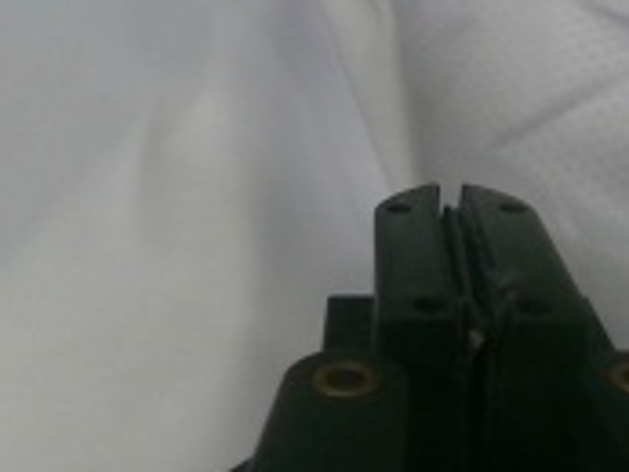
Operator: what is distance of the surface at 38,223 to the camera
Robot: 157 millimetres
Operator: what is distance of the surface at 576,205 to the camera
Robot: 117 millimetres
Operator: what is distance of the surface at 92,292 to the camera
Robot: 147 millimetres
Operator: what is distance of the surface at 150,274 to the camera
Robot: 145 millimetres
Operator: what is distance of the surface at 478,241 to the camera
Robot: 89 millimetres
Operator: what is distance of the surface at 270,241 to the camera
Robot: 134 millimetres
